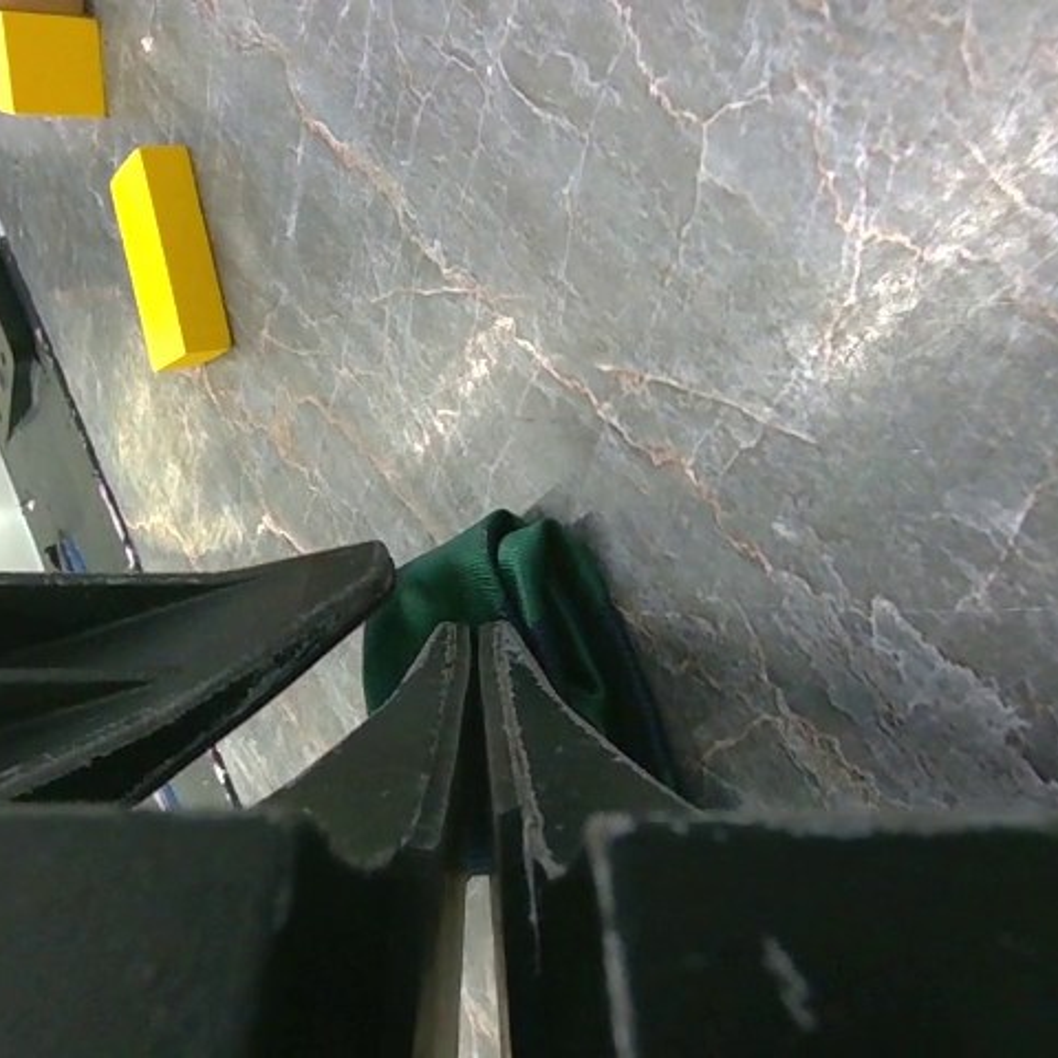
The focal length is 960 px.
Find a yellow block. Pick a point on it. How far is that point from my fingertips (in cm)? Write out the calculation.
Where the fingertips would meet: at (476, 639), depth ≈ 15.0 cm
Yellow block: at (157, 192), depth ≈ 22.6 cm
Ahead = object depth - fingertip depth = 22.6 - 15.0 = 7.6 cm
Right of the fingertips ≈ -7.7 cm
Down from the fingertips ≈ -9.8 cm
Distance = sqrt(ahead^2 + right^2 + down^2) = sqrt(7.6^2 + (-7.7)^2 + (-9.8)^2) = 14.6 cm
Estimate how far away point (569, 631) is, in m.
0.14
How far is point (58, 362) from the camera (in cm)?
36.6
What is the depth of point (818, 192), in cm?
10.5
